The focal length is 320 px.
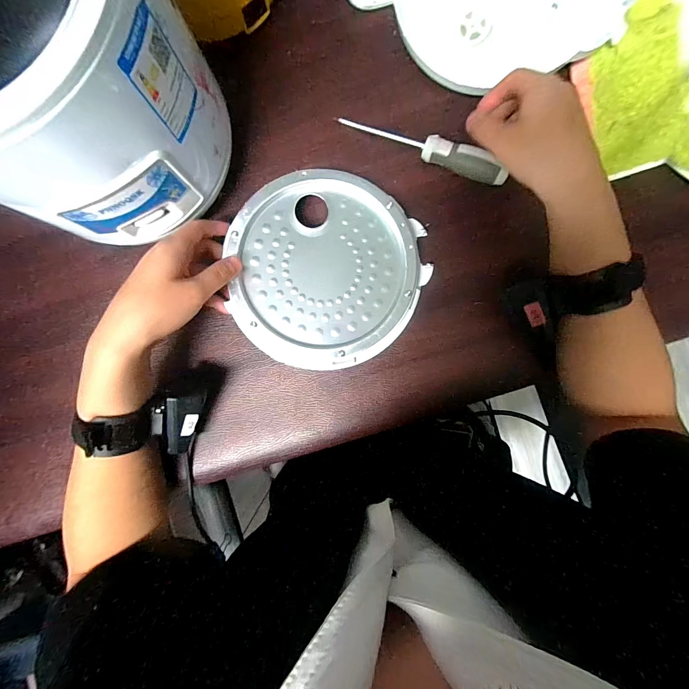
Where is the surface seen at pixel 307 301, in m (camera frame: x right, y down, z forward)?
(-0.038, -0.044, 0.324)

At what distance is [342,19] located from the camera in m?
0.351

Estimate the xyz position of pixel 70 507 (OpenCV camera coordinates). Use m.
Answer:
(-0.241, 0.143, 0.280)

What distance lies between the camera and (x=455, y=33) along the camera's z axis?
318mm

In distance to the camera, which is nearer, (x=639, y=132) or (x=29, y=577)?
(x=639, y=132)

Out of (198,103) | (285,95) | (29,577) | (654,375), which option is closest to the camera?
(198,103)

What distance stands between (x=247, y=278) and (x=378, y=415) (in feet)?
0.646

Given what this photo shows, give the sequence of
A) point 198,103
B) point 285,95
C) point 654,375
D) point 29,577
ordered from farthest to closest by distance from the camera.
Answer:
point 29,577 → point 285,95 → point 654,375 → point 198,103

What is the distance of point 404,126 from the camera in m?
0.351

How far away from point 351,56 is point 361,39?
21mm

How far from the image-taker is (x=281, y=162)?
350mm

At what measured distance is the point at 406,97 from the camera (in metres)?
0.352

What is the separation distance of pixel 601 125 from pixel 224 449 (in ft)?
1.744

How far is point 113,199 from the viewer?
0.240 m

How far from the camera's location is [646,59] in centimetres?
30.8

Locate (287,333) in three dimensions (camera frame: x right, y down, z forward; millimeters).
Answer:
(-57, -11, 321)

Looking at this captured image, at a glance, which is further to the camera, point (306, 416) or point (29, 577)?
point (29, 577)

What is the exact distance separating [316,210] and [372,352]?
0.157 metres

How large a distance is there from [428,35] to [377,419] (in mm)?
396

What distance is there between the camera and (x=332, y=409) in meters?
0.343

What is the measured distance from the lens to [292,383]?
0.346 meters

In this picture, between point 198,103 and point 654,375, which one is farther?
point 654,375

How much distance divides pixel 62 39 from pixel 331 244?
8.55 inches
